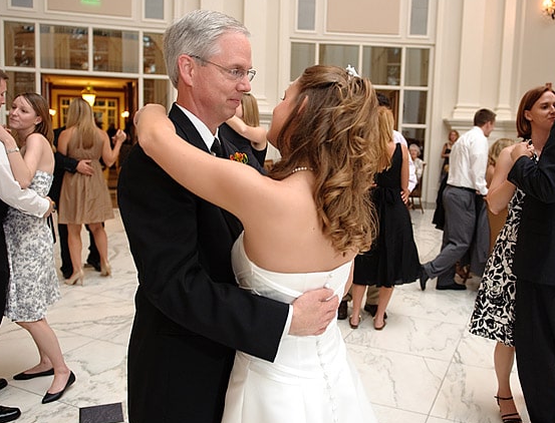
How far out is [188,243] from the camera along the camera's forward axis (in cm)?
129

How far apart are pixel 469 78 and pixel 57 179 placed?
23.6 feet

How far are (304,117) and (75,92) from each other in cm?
1149

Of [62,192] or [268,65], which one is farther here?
[268,65]

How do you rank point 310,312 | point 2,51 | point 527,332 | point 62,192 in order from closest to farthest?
1. point 310,312
2. point 527,332
3. point 62,192
4. point 2,51

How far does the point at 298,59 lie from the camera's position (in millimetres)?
10059

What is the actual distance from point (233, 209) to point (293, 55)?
9.17 m

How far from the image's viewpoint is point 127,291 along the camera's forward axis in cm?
487

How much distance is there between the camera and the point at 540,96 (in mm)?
2491

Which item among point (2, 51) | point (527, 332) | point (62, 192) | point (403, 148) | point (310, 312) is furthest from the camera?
point (2, 51)

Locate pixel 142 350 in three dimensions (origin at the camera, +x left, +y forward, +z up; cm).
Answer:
(32, 143, -33)

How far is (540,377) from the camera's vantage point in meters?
2.41

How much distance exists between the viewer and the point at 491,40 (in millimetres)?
9803

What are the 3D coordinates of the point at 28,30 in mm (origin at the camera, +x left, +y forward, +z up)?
(3694, 9267, 2687)

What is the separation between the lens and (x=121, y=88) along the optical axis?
38.8 ft

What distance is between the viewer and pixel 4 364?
3288 millimetres

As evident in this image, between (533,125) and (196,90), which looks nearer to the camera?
(196,90)

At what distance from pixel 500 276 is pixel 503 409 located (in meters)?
0.65

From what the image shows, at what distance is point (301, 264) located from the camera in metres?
1.27

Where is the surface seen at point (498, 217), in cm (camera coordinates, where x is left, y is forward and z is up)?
(-166, 446, -4)

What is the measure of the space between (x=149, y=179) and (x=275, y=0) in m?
9.20

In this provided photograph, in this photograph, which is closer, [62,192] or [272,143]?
[272,143]

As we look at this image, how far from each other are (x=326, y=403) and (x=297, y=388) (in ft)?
0.27
